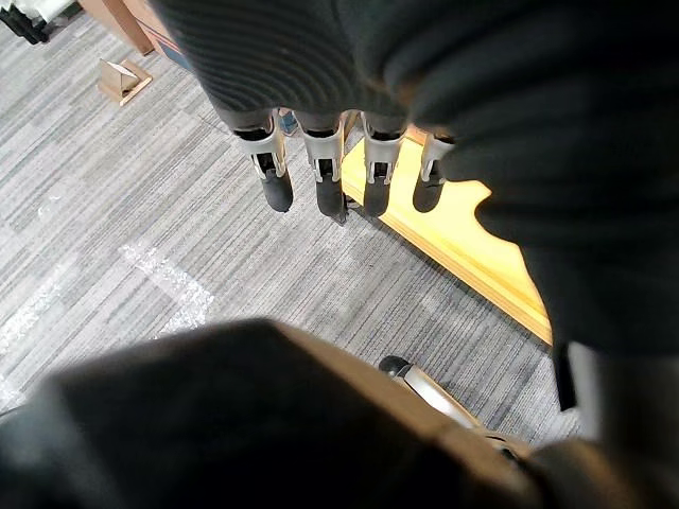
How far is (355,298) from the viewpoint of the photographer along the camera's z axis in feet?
1.979

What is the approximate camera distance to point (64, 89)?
824mm

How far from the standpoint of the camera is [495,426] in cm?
53.0

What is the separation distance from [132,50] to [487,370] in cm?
114.4

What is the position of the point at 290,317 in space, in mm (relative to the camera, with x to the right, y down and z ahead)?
(-113, 102, 608)

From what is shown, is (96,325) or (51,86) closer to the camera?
(96,325)

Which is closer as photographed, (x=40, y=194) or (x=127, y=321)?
(x=127, y=321)

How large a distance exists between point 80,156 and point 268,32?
0.955 metres

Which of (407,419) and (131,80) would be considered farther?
(131,80)

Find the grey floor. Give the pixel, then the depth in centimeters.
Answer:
[126, 243], 67.8 centimeters

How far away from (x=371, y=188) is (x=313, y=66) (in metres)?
0.100

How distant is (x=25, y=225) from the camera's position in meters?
0.708

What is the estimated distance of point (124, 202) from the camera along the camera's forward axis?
2.324 feet

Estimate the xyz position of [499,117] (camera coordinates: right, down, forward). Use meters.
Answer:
(0.023, -0.023, 0.050)

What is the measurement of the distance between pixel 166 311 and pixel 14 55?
94.4 centimetres

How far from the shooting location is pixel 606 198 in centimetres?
4.8

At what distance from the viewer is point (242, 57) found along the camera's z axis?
68mm

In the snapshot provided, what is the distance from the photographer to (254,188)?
0.695 metres
